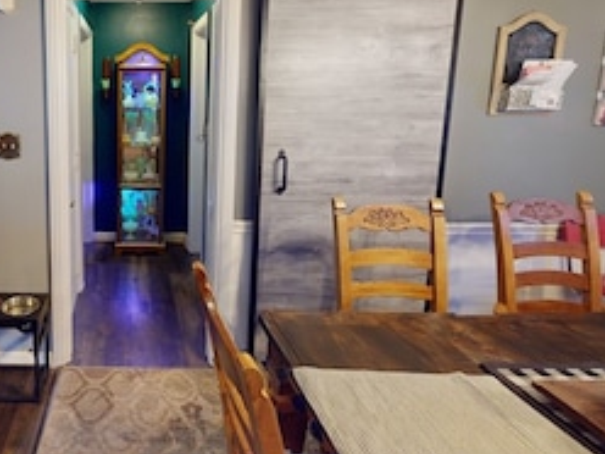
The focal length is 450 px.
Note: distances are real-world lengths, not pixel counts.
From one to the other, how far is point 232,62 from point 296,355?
143cm

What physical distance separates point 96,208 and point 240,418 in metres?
3.39

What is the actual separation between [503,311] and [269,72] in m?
1.32

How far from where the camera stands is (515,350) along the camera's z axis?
1.70m

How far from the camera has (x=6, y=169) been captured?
190 cm

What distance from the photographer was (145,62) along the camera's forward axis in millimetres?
3373

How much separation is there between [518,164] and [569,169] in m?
0.26

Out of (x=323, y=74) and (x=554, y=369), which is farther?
(x=323, y=74)

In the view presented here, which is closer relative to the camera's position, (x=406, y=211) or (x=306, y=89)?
(x=406, y=211)

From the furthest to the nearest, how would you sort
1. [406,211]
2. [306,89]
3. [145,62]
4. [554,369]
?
[145,62] > [306,89] > [406,211] > [554,369]

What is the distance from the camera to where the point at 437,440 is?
1.22 metres

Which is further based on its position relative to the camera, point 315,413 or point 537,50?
point 537,50

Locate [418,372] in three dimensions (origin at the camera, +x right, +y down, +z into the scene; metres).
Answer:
(0.23, 0.35, 1.47)

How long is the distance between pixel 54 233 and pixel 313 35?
1.63 m

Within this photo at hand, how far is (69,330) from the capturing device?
7.48ft

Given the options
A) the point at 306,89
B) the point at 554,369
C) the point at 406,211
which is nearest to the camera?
the point at 554,369

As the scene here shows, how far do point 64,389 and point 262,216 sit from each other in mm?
1314

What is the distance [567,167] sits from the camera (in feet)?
9.86

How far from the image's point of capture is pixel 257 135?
91.8 inches

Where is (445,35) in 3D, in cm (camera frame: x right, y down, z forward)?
(61, -96, 251)

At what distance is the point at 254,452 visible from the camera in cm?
90

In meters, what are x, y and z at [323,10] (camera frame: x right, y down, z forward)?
(0.07, -1.06, 2.27)

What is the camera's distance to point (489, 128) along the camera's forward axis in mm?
2795
